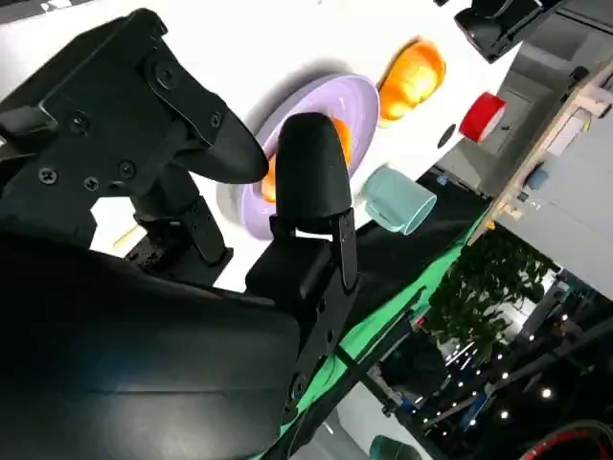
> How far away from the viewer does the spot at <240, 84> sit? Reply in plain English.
From the viewpoint of this photo, the spot at <240, 84> is 27 centimeters away.
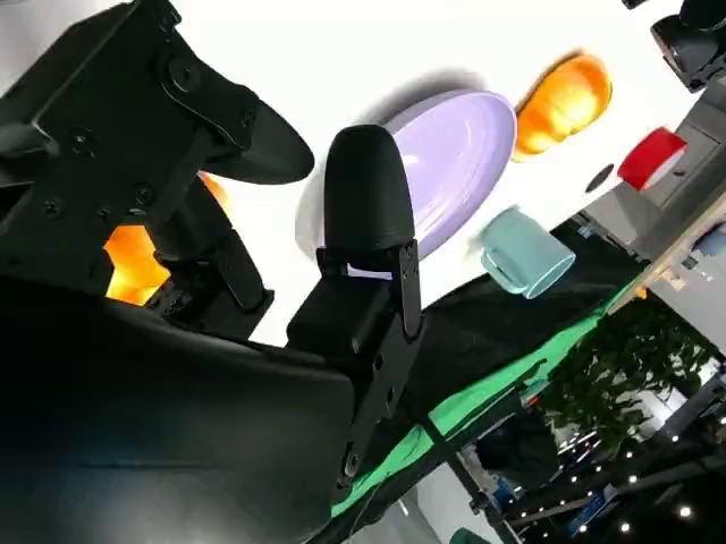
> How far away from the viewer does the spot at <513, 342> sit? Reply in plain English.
From the viewpoint of this photo, the spot at <513, 342> is 101 centimeters away.
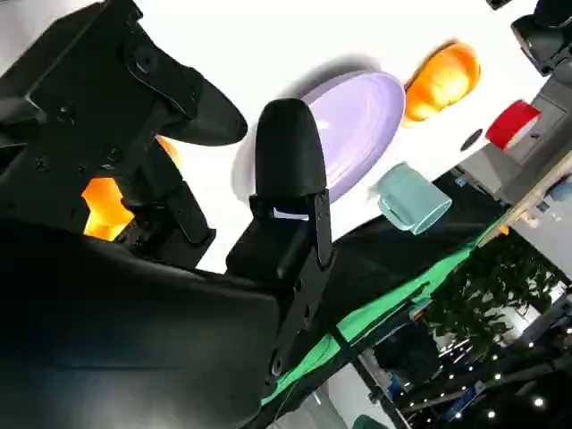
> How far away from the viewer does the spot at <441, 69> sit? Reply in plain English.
From the viewpoint of this photo, the spot at <441, 69> is 37 centimeters away.
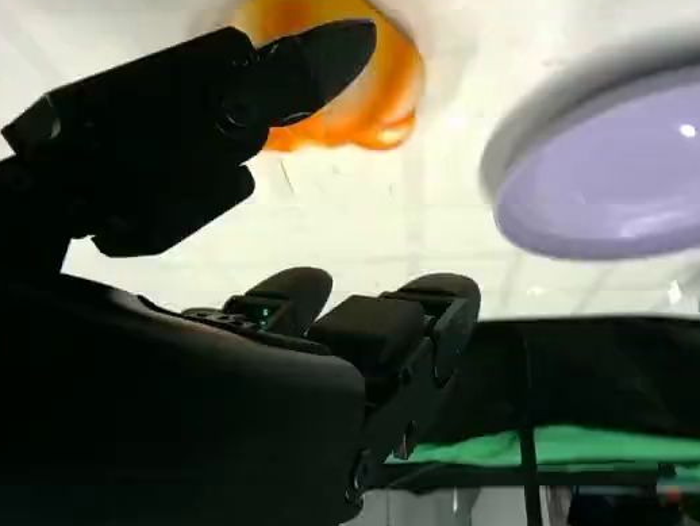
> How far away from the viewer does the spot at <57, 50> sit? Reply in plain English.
From the viewpoint of this photo, the spot at <57, 50> is 24 centimeters away.
